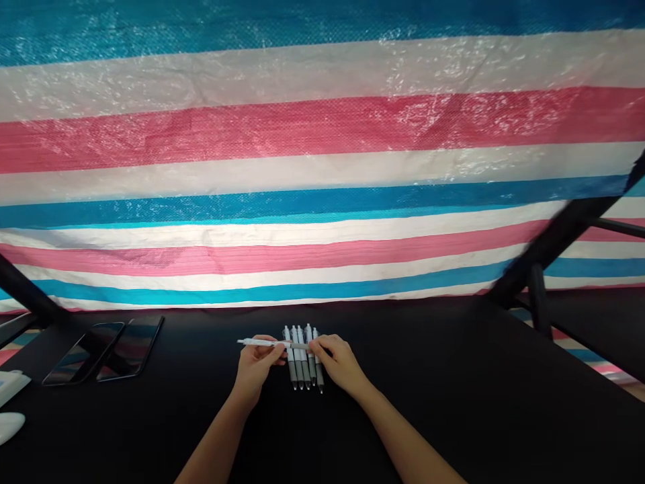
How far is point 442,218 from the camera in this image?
409mm

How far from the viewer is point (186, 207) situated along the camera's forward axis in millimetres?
282

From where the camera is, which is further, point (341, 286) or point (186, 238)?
point (341, 286)

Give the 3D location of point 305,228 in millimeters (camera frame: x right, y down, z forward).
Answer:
(-28, -29, 345)

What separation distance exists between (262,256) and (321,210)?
0.150 metres

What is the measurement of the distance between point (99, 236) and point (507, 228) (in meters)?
0.783

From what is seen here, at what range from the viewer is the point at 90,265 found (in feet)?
1.044

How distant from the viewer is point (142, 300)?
411 millimetres

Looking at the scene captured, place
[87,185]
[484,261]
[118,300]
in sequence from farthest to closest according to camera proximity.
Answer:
1. [484,261]
2. [118,300]
3. [87,185]

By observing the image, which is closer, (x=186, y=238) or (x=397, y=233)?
(x=186, y=238)

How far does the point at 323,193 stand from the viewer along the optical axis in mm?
313

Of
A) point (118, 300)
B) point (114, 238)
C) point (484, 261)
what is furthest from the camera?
point (484, 261)

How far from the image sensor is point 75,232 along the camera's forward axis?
31.0 cm

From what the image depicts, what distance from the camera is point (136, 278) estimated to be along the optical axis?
34.9 centimetres

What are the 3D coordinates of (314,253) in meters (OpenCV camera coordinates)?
(-0.014, 0.026, 0.386)

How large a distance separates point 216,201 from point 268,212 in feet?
0.261

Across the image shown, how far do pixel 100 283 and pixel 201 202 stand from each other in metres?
0.349

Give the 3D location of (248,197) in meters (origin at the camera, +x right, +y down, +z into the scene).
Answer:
(-0.105, -0.085, 0.292)

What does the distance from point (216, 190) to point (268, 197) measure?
0.074 metres

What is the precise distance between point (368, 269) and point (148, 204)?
1.367ft

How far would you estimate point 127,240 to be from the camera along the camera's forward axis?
0.325 m

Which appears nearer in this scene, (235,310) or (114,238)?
(114,238)

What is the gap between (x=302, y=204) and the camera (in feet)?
1.036
